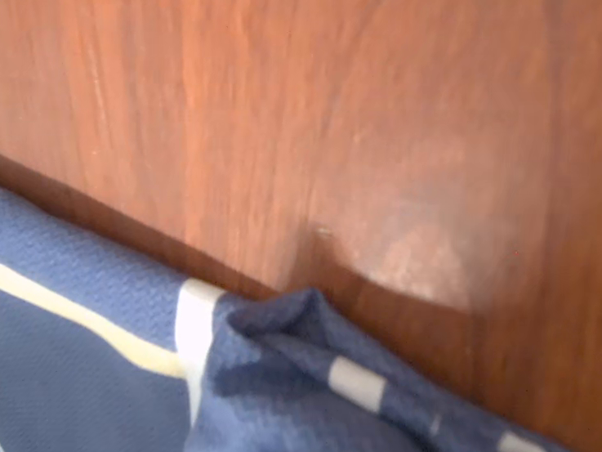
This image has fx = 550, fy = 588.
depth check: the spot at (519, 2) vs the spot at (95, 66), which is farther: The spot at (95, 66).
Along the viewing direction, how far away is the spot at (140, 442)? Approx. 13.5 centimetres.
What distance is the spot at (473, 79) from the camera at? Approx. 6.4 centimetres.
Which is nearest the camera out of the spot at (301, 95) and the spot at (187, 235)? The spot at (301, 95).
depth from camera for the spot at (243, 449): Approx. 8.9 centimetres.
